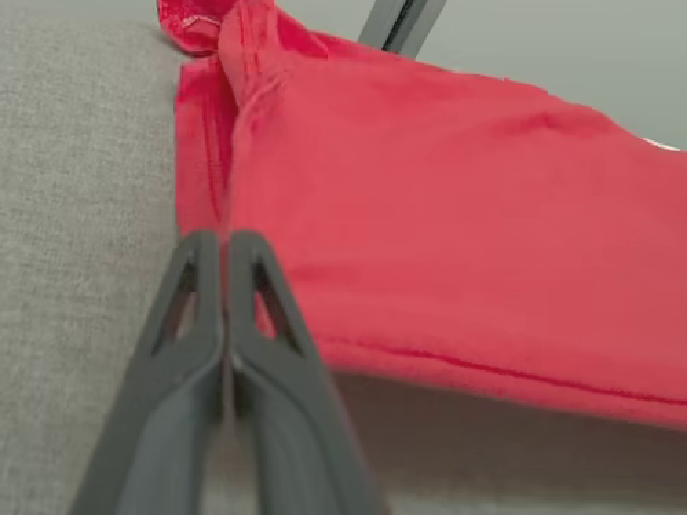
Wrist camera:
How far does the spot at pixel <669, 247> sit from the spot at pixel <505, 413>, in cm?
roughly 11.9 centimeters
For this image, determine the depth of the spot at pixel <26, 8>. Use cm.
roughly 28.8 centimeters
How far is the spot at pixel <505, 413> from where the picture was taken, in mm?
roughly 204 millimeters
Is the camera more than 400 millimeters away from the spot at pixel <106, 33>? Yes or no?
no
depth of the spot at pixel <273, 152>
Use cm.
roughly 20.1 centimeters
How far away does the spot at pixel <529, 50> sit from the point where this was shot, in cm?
roughly 73.8 centimeters
